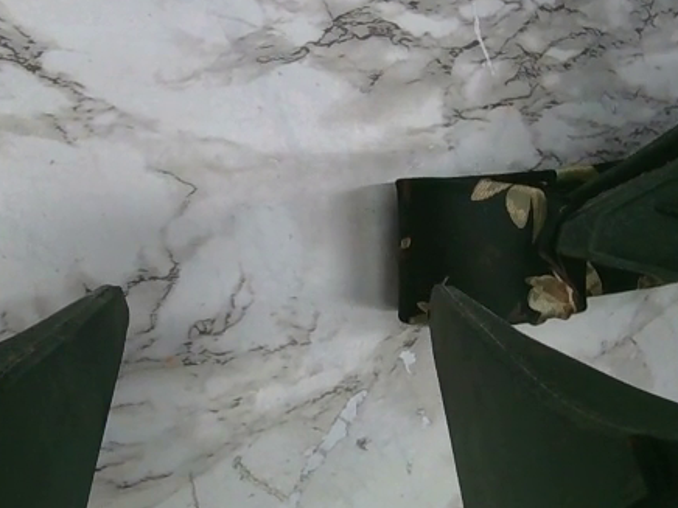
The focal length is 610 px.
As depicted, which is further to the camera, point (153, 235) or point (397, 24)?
point (397, 24)

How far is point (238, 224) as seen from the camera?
21.1 cm

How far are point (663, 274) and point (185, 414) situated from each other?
0.566 ft

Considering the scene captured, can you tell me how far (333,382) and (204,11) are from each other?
141mm

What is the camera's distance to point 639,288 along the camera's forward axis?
294 millimetres

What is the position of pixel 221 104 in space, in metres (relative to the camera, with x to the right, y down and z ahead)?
(-0.040, -0.051, 0.206)

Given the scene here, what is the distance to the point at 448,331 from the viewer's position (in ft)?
0.446

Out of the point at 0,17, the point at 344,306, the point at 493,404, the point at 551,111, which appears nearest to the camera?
the point at 493,404

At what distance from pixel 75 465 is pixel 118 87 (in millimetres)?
122

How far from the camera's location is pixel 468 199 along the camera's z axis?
21.9 centimetres

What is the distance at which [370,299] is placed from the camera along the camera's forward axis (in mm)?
238

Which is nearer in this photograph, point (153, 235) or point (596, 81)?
point (153, 235)

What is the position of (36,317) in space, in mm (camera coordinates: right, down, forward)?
(-93, 20, 182)

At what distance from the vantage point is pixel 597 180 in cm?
25.7

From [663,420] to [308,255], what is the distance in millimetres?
160

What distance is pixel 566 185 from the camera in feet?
0.848

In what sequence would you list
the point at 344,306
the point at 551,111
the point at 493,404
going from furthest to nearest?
1. the point at 551,111
2. the point at 344,306
3. the point at 493,404

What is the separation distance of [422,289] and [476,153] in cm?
7.2

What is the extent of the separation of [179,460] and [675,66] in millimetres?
304

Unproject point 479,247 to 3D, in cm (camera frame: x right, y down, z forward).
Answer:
(5.0, -0.2, 22.0)

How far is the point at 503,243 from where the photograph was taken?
0.727 ft

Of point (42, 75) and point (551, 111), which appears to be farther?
point (551, 111)

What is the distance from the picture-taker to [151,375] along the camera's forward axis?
200mm
